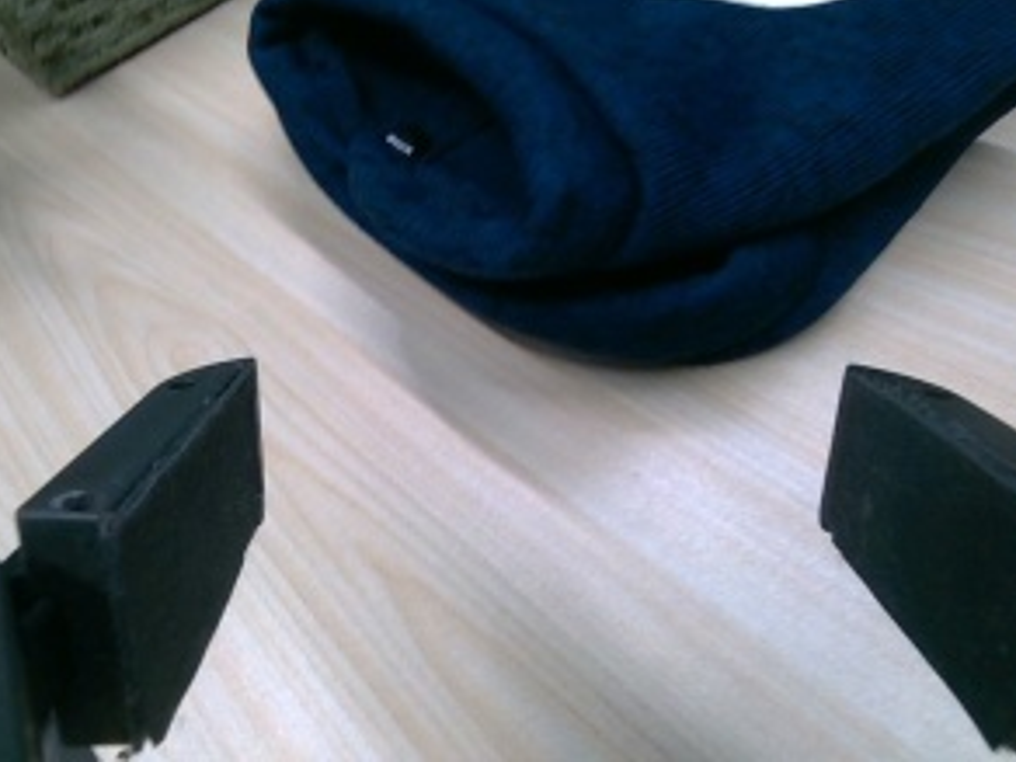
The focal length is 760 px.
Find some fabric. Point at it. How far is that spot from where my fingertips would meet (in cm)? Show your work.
Where the fingertips would meet: pixel (528, 388), depth ≈ 11.2 cm
Fabric: pixel (635, 123), depth ≈ 16.3 cm
Forward = object depth - fingertip depth = 16.3 - 11.2 = 5.1 cm
Right of the fingertips ≈ 2.7 cm
Down from the fingertips ≈ -5.4 cm
Total distance = √(forward² + right² + down²) = √(5.1² + 2.7² + (-5.4)²) = 7.9 cm
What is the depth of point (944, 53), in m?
0.169
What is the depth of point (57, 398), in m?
0.226
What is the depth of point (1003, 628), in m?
0.065
